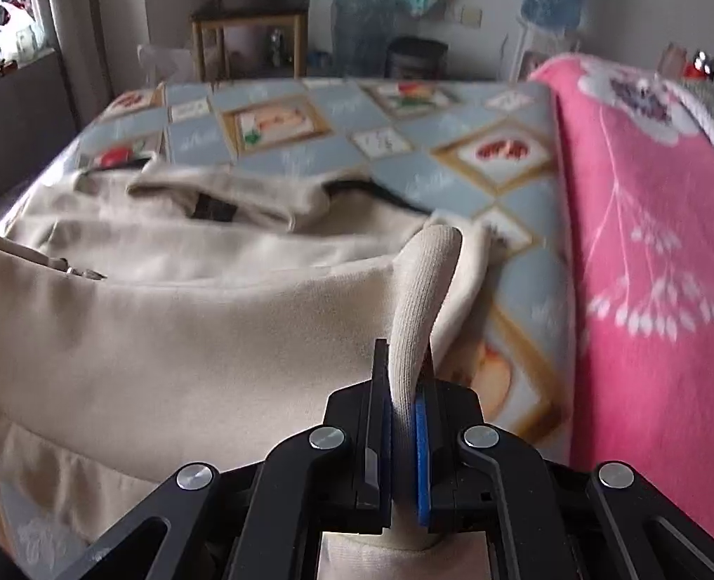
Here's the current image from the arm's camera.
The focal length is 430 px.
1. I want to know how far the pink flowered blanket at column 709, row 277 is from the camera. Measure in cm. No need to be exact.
31 centimetres
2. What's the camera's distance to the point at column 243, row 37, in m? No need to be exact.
1.61 metres
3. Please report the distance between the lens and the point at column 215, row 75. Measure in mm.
1559 millimetres
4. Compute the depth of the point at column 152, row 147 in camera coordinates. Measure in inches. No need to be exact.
19 inches
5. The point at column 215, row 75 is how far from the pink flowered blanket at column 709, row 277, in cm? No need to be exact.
178 centimetres
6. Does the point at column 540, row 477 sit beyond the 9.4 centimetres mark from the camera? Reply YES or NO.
NO
